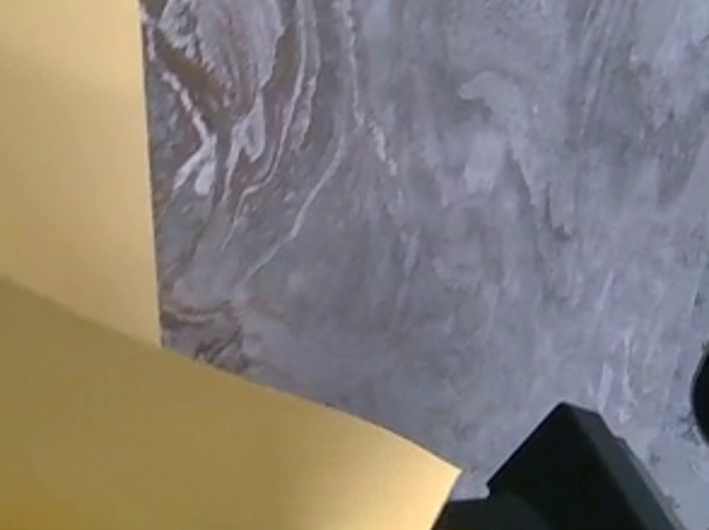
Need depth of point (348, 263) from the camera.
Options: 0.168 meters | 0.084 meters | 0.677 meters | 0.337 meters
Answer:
0.168 meters
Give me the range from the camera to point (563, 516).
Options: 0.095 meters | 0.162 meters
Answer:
0.162 meters
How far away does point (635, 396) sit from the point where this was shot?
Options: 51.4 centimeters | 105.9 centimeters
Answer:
51.4 centimeters
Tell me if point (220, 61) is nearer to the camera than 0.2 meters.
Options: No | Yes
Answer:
Yes
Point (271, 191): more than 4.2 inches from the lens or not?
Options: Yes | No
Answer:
Yes
